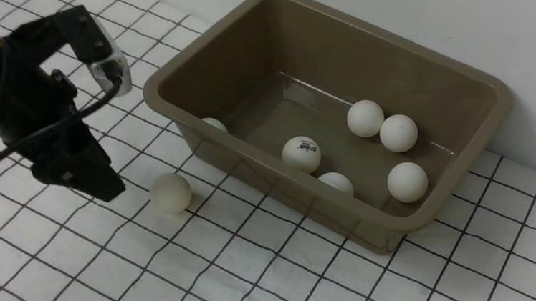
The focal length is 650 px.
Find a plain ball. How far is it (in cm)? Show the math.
Pixel: (406, 181)
Edge pixels: (393, 196), (421, 168)
Span in pixels = √((421 − 393)² + (196 − 168)²) = 40 px
Real span ≈ 4.0 cm
Depth = focal length × real span ÷ span in pixels = 650 × 4.0 ÷ 40 = 65.0 cm
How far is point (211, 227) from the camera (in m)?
0.65
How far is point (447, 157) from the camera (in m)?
0.71
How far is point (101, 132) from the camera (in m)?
0.73
